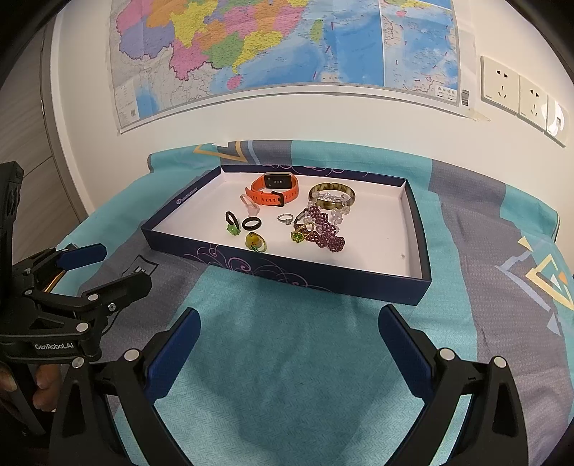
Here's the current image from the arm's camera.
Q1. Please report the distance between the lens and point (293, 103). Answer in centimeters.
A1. 33.3cm

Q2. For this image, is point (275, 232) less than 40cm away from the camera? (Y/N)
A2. Y

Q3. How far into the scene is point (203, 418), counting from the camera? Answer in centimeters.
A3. 10.3cm

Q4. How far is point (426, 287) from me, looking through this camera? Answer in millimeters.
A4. 136mm

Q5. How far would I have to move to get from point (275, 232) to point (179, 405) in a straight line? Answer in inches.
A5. 7.5in

